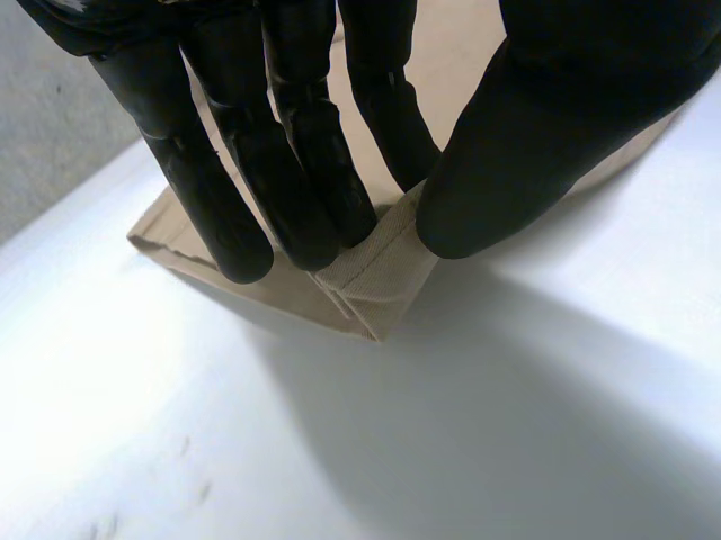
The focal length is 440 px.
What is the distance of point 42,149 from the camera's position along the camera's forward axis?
22.18 inches

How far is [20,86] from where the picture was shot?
1.741 ft

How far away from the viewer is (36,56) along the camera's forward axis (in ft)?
1.733

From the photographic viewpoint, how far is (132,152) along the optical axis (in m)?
0.597

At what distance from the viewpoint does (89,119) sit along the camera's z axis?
579mm

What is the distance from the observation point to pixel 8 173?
555mm

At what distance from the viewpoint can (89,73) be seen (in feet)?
1.839
